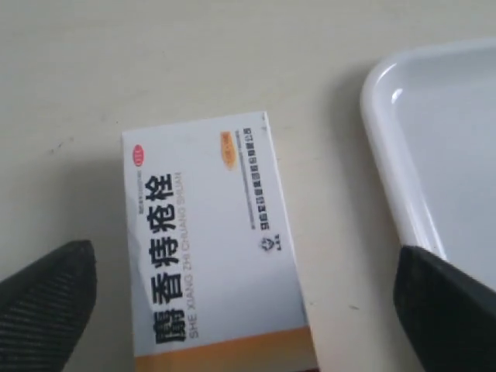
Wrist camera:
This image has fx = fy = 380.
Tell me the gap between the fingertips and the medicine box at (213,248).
around 0.018 metres
